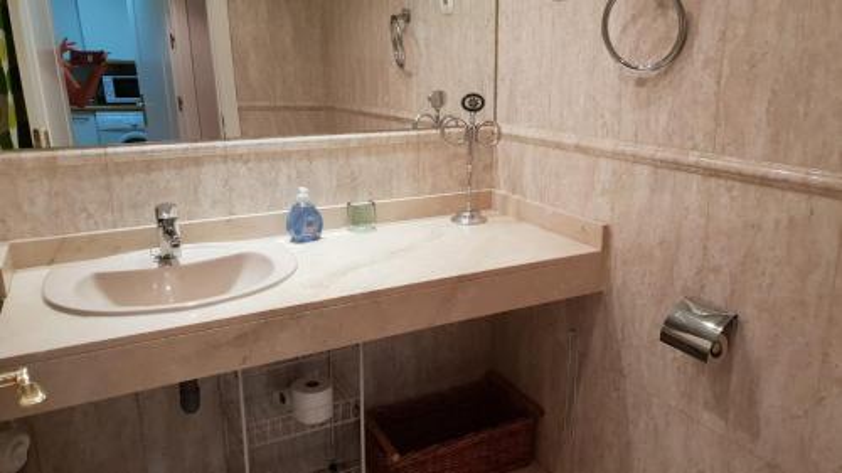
Which is nearer in depth, the chrome toothbrush holder at (470, 138) or the toilet paper holder at (698, 329)? -> The toilet paper holder.
Is the toilet paper holder at (698, 329) small enough across to fit a 30cm opening? True or false? -> True.
Tell me how wide the chrome toothbrush holder at (470, 138) is. -> 15cm.
What is the distance between the camera and the white sink basin? -> 182cm.
What would the chrome toothbrush holder at (470, 138) measure tip to tip? -> 37cm.
